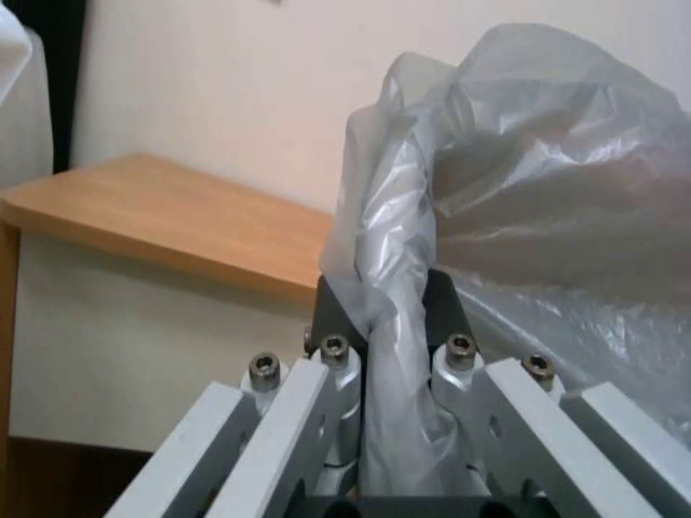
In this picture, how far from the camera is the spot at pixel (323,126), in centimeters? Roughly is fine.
62 cm

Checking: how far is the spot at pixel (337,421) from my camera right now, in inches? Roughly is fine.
4 in

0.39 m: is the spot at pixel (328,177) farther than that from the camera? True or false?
True

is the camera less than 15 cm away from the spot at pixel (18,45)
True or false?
False

